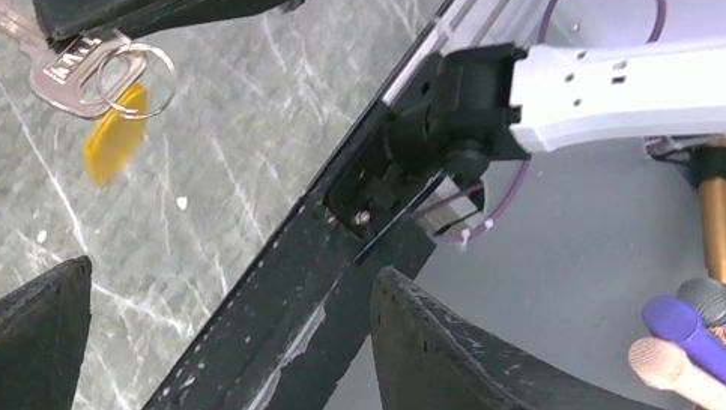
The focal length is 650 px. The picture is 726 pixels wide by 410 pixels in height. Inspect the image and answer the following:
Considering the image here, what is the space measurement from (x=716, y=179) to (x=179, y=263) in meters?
0.635

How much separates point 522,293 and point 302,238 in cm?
24.4

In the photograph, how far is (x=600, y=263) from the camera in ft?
2.392

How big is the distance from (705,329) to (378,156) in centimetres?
41.0

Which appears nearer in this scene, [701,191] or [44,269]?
[44,269]

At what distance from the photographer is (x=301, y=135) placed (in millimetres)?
553

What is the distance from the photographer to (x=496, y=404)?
7.7 centimetres

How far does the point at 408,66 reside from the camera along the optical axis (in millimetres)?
628

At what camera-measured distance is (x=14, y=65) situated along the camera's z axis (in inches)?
16.90

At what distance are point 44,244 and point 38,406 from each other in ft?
1.185

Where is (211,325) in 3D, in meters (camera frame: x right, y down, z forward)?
(-0.117, 0.092, 0.487)

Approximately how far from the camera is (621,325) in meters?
0.735

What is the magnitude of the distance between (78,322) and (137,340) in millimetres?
347

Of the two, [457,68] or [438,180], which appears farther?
[438,180]

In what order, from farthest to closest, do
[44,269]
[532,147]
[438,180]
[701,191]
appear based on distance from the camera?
[701,191] > [438,180] > [532,147] > [44,269]

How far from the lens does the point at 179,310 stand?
1.554 feet

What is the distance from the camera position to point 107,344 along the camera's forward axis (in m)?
0.441

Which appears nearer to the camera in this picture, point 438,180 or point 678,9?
point 438,180

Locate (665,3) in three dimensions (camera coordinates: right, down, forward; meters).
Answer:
(0.301, -0.204, 0.710)

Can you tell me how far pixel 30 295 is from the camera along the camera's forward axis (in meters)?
0.109

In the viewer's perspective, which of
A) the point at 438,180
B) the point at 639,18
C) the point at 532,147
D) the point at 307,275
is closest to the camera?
the point at 532,147

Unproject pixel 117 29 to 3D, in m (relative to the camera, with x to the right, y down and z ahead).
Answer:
(-0.059, -0.042, 0.148)

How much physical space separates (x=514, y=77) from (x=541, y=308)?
11.32 inches
